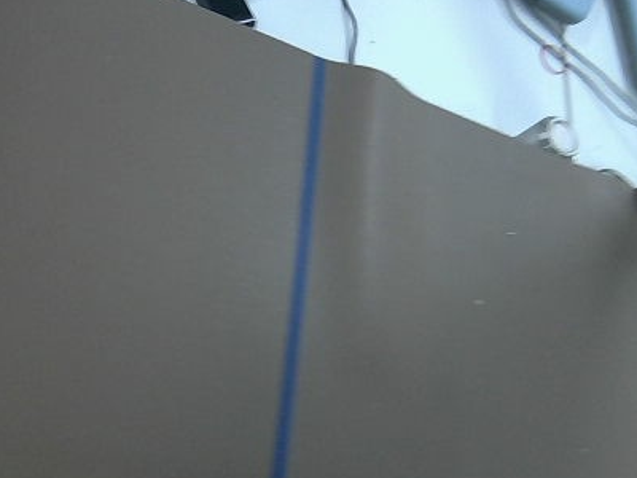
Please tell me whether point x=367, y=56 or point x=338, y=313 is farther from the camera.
point x=367, y=56
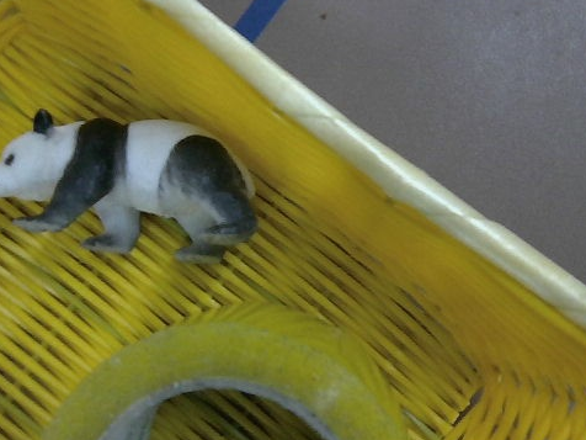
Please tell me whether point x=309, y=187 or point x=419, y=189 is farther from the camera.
point x=309, y=187
